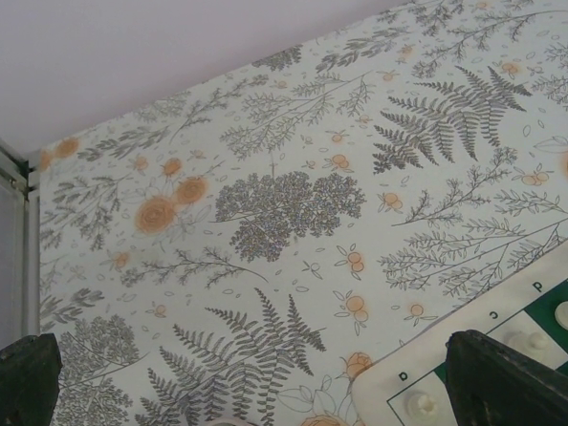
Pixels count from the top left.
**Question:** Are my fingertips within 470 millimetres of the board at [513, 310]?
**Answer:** yes

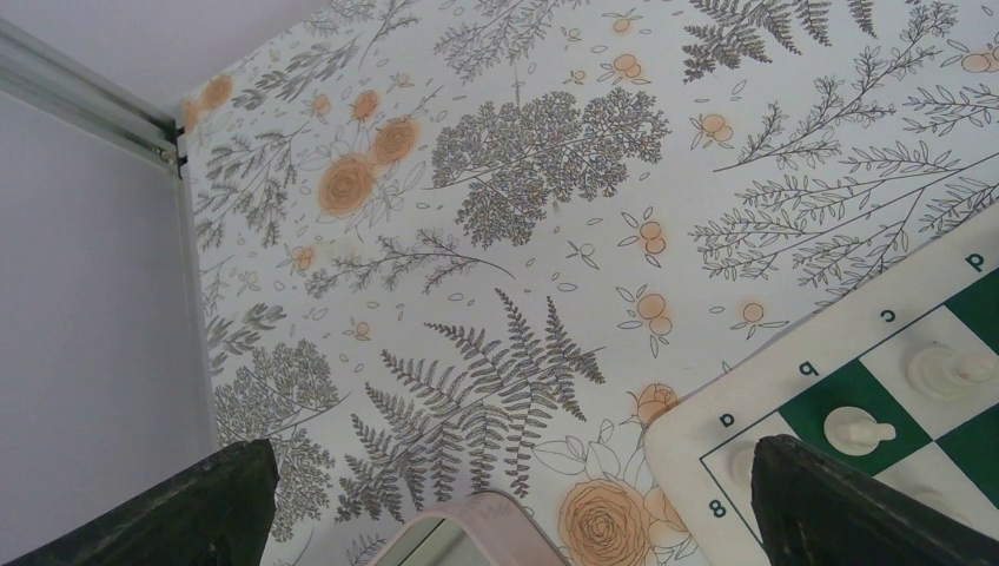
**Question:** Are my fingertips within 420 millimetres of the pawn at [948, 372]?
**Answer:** yes

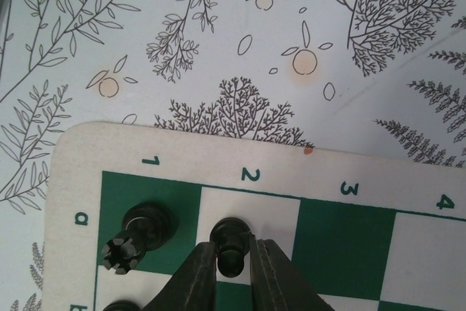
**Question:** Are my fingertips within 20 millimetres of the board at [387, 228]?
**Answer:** no

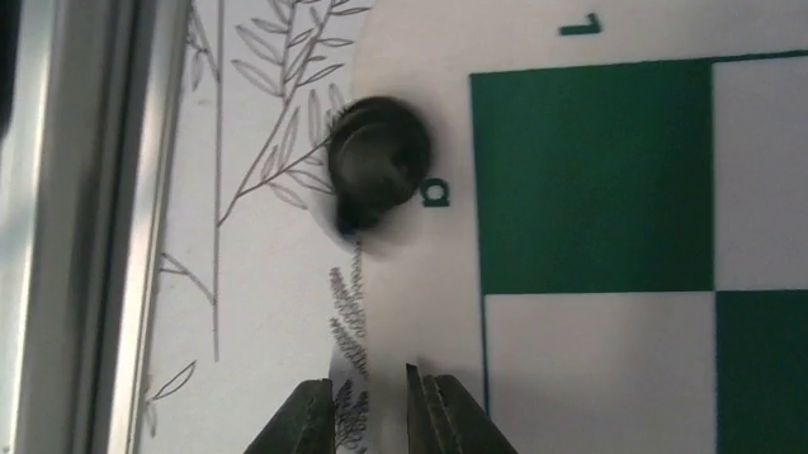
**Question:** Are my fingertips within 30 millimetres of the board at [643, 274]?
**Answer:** no

